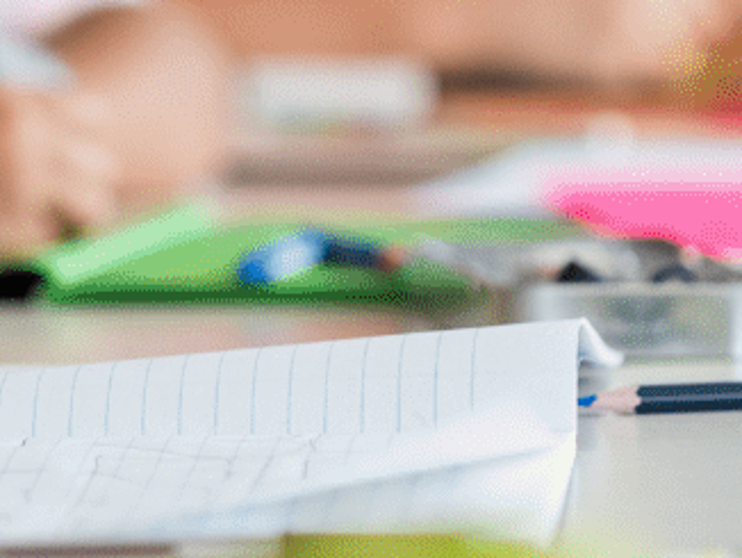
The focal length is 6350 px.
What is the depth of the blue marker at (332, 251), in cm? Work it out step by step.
Opposite edges: (236, 271), (404, 252)
Actual size across the view ≈ 4.9 cm
Size in pixels = √((404 − 236)² + (271 − 252)²) = 169 px
Depth = focal length × actual size / size in pixels = 6350 × 4.9 / 169 = 184.1 cm
